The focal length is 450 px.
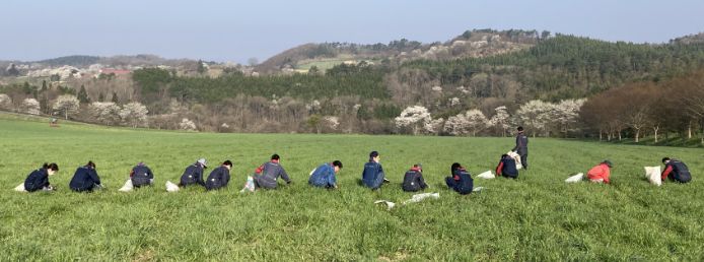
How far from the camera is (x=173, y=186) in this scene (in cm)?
1645

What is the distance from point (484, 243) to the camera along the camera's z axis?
877cm

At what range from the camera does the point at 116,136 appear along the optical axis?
66.6m

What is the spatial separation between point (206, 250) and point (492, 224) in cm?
617

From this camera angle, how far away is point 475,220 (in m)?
10.8

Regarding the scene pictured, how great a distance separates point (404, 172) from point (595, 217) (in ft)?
48.1

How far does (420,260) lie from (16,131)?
77720 mm

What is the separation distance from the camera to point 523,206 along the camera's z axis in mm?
12297

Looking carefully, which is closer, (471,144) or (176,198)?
(176,198)

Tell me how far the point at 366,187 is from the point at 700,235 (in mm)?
10032

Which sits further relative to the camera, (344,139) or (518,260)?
(344,139)

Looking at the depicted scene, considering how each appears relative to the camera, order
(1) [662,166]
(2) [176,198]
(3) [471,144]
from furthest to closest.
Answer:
(3) [471,144]
(1) [662,166]
(2) [176,198]

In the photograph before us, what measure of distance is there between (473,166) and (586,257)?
2234 cm

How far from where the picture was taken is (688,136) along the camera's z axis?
7306 cm

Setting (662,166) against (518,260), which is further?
(662,166)

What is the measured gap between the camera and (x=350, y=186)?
17438 millimetres

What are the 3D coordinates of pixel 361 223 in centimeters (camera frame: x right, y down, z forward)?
(22, 211, 1027)

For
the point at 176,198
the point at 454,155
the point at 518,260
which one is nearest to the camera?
the point at 518,260

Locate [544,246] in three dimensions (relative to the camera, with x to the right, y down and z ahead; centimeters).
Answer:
(362, 217, 850)

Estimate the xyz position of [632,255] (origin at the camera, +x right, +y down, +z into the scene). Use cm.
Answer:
(492, 218, 791)

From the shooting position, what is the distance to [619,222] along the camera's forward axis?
404 inches

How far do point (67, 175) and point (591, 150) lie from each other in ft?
149

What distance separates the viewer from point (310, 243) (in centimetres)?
871
